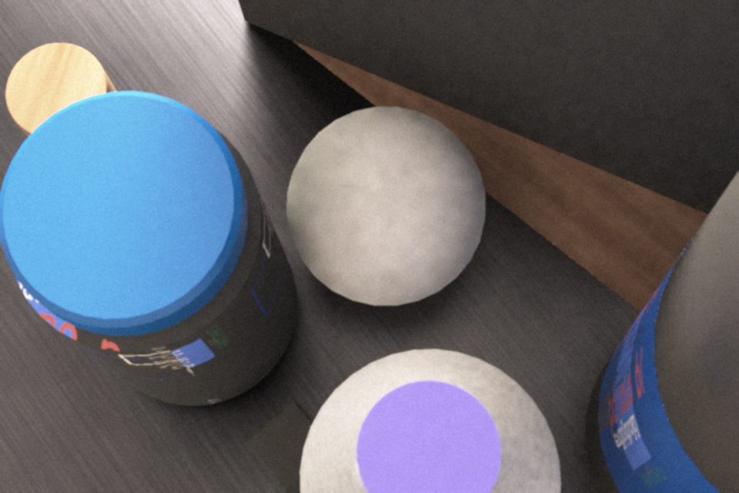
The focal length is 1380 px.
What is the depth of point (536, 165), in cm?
49.9
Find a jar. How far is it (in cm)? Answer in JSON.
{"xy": [149, 246], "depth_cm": 36.3}
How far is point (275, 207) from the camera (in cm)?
50.0
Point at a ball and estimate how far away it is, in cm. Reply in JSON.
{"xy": [386, 206], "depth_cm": 42.9}
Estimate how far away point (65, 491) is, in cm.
47.7
